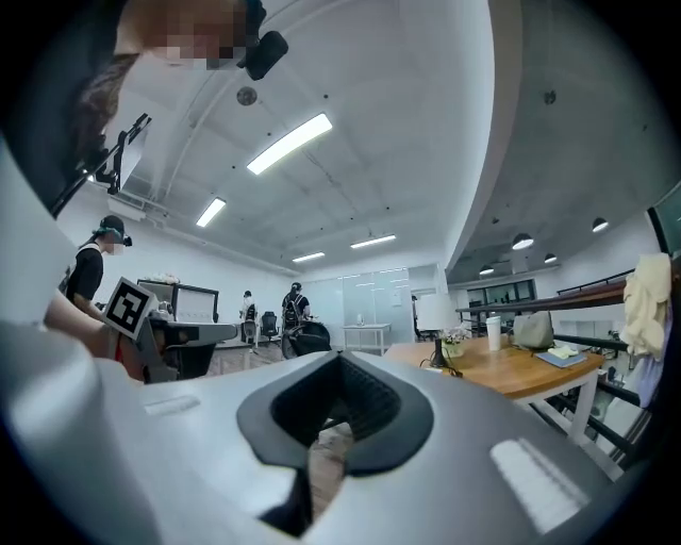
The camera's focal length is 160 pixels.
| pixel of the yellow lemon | not found |
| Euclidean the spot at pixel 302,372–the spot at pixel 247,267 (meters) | 5.76 |
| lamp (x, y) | 431,318 |
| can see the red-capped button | no |
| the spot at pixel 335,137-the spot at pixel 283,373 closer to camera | spot at pixel 283,373 |
